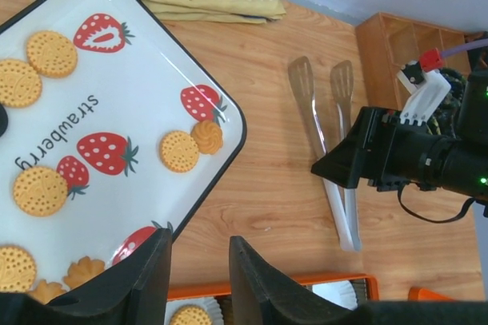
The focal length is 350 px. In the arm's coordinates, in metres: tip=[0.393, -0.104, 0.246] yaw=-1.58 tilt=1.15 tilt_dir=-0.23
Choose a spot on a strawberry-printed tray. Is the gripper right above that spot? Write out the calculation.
Strawberry-printed tray: pixel (88, 132)
Going straight down, the gripper lands at: (99, 255)
Offset right in the image ≈ -0.023 m
Offset up in the image ≈ 0.127 m
Image right, in the arm's axes = (cos(yaw), sin(yaw)) = (cos(-1.58), sin(-1.58)) = (-0.009, -1.000)
Image up, in the arm's axes = (-sin(yaw), cos(yaw)) = (1.000, -0.009)
Move = offset right * image right + offset up * image up = -0.023 * (-0.009, -1.000) + 0.127 * (1.000, -0.009) = (0.127, 0.022) m
New position = tip + move = (0.393, -0.104) + (0.127, 0.022) = (0.520, -0.082) m
Distance to move = sqrt(0.127^2 + 0.022^2) = 0.129 m
Lined up (within 0.02 m)? 0.129 >= 0.02, so no
